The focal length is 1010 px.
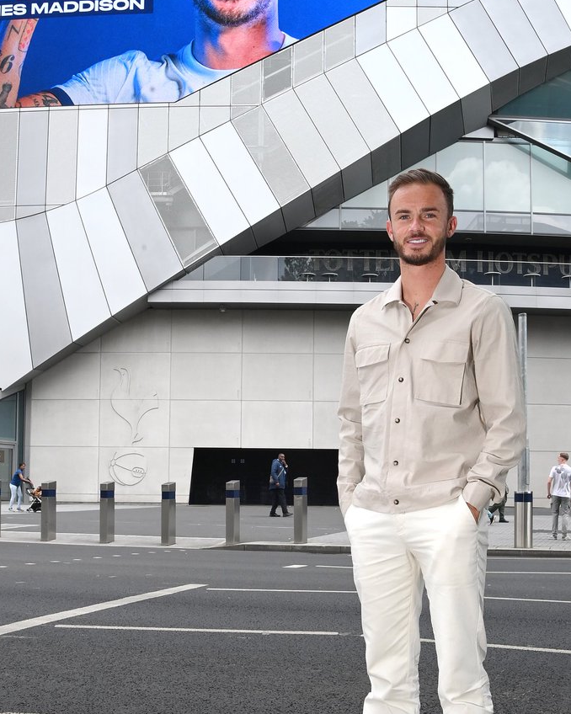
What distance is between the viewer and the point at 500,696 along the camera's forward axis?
5.36m

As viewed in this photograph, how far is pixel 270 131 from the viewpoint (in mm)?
33655

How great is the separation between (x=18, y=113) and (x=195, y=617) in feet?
99.4

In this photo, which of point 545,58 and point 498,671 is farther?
point 545,58

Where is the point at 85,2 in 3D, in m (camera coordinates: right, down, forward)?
(-7.02, -12.42, 35.59)

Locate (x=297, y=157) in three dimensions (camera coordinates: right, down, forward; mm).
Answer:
(402, -6580, 33448)

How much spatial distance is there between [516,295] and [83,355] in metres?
14.7

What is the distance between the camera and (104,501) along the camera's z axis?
1732 cm

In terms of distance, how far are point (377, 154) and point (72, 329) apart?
11.7 metres

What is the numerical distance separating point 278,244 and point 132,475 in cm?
982

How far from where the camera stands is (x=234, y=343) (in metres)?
34.4

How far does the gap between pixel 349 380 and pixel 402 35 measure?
3270 centimetres

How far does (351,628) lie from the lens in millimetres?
7652

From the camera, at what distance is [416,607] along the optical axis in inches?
130

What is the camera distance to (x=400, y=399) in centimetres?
329

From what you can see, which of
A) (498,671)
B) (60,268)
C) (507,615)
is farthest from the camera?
(60,268)

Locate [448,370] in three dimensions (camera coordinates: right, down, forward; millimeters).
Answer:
(525, 42, 3246)

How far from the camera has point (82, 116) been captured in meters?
34.8

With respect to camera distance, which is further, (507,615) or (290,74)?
(290,74)

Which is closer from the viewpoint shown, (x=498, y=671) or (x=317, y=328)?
(x=498, y=671)

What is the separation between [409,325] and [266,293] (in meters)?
29.6

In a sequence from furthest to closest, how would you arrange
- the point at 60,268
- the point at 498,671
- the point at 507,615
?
the point at 60,268 > the point at 507,615 > the point at 498,671

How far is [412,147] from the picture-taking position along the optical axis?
35088 mm
